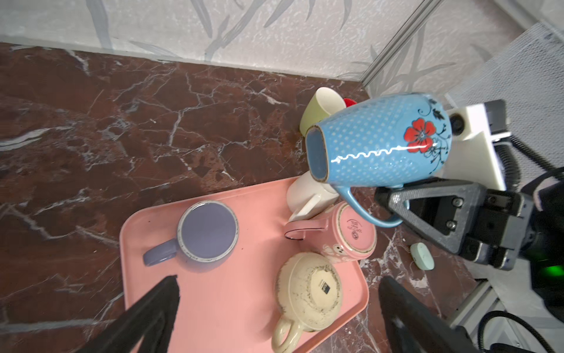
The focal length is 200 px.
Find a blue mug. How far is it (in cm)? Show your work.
Location: (382, 143)
Opposite edges: (336, 112), (426, 178)
Apparent size = √((426 - 336)² + (178 - 112)²) = 112 px
Real size ≈ 9.6 cm
Distance from the camera = focal length × real size / apparent size = 200 × 9.6 / 112 = 17.1 cm
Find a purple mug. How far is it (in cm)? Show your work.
Location: (204, 241)
Opposite edges: (177, 227), (217, 266)
Apparent size = √((217 - 177)² + (266 - 227)²) = 56 px
Real size ≈ 6.6 cm
Distance from the camera = focal length × real size / apparent size = 200 × 6.6 / 56 = 23.6 cm
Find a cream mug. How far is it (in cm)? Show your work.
Location: (308, 281)
Opposite edges: (277, 301), (341, 306)
Apparent size = √((341 - 277)² + (306 - 301)²) = 64 px
Real size ≈ 9.0 cm
Distance from the camera = focal length × real size / apparent size = 200 × 9.0 / 64 = 28.1 cm
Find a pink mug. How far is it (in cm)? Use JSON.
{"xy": [337, 234], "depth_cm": 29.3}
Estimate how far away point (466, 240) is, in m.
0.186
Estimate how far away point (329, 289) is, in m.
0.280
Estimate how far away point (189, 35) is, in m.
0.457
